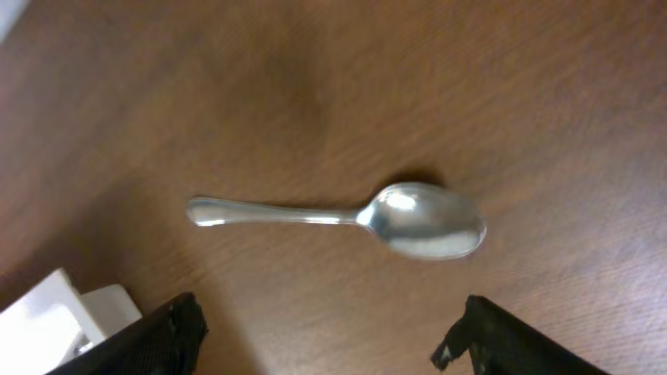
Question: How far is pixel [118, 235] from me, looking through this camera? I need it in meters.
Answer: Close to 0.273 meters.

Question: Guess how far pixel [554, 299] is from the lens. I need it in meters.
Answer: It's 0.179 meters away.

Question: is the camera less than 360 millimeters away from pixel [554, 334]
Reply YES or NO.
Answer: YES

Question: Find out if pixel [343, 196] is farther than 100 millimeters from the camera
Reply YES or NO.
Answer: YES

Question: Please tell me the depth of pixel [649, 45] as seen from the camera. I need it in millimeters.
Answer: 144 millimeters or so.

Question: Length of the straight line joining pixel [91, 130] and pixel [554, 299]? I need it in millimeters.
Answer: Around 329 millimeters, point to point.

